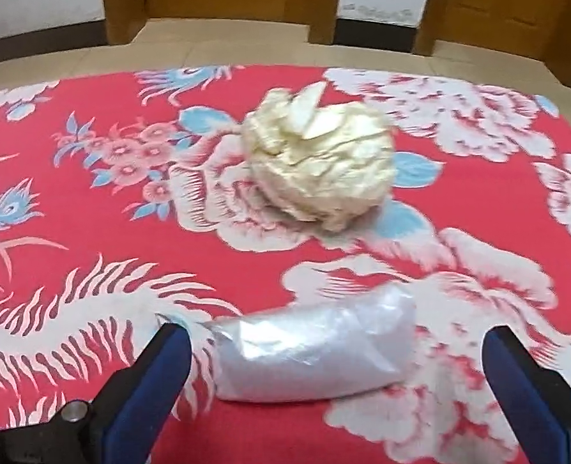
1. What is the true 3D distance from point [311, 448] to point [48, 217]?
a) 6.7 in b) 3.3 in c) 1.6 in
a)
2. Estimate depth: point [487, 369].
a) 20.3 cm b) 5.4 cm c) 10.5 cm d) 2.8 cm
c)
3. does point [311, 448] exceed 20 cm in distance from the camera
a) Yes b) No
b)
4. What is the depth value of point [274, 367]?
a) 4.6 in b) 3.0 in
a)
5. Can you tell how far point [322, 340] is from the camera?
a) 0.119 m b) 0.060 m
a)
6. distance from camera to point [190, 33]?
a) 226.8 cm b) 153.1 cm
b)
